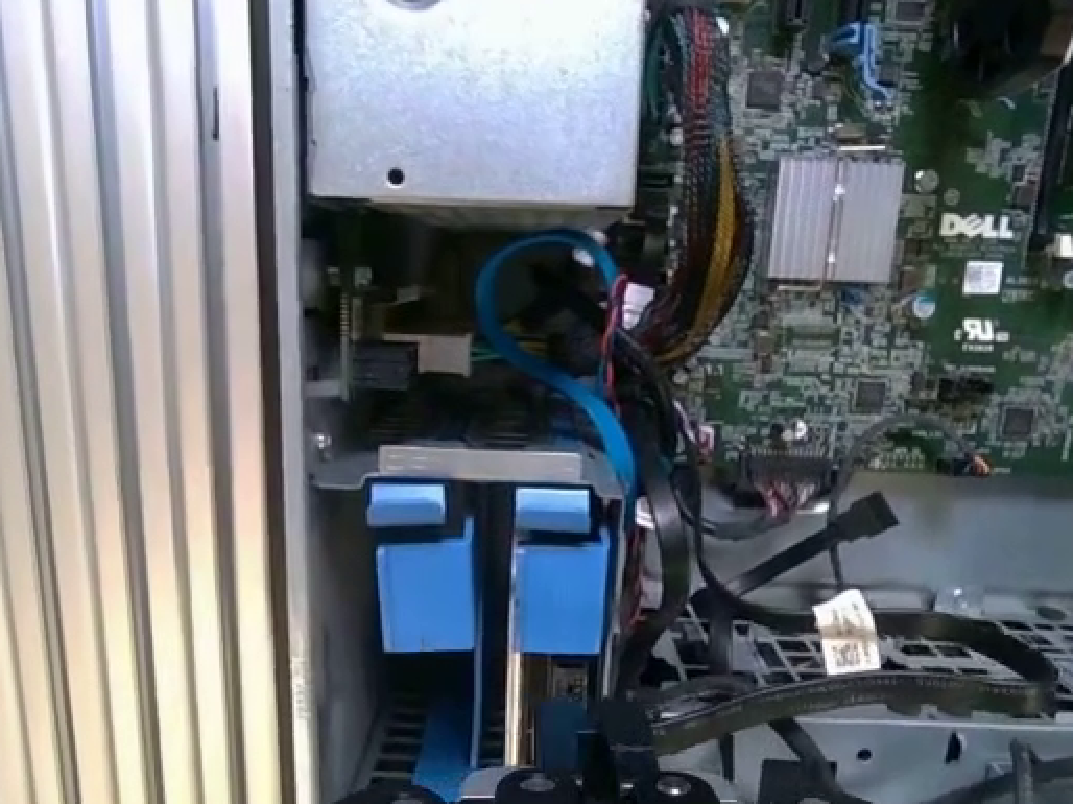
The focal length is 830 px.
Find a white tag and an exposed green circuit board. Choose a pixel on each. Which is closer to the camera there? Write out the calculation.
White tag: at (846, 625), depth ≈ 22.9 cm
Exposed green circuit board: at (1036, 351), depth ≈ 30.5 cm
Depths: 22.9 < 30.5
Closer: white tag
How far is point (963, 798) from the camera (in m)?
0.25
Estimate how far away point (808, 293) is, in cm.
30.0
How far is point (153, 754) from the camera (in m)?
0.38
